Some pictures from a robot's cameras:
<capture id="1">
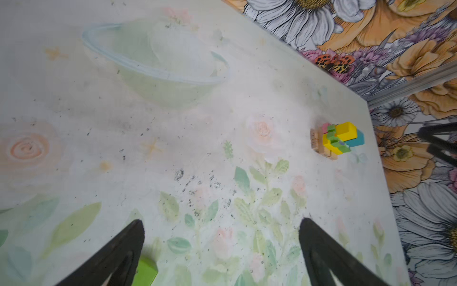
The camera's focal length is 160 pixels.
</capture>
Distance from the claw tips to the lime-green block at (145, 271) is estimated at 16.2 centimeters.
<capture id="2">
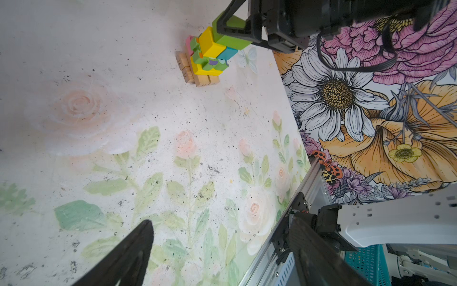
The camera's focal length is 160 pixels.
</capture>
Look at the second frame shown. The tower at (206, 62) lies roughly 26.0 centimeters from the fingertips.
